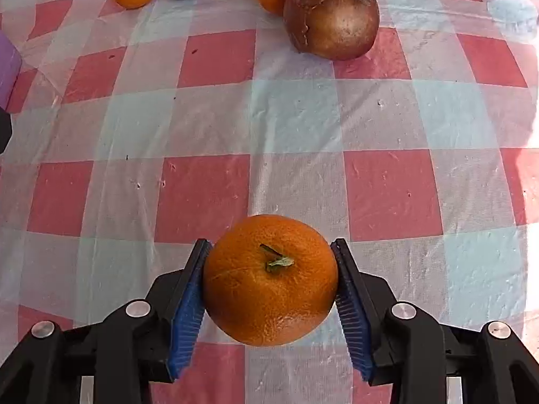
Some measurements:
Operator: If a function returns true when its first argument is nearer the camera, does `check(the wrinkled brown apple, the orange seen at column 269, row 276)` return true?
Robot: no
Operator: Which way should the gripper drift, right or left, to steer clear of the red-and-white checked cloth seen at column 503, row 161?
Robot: left
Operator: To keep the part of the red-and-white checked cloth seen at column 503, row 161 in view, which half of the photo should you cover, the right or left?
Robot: left
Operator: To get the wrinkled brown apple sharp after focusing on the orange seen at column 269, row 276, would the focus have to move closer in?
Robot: no
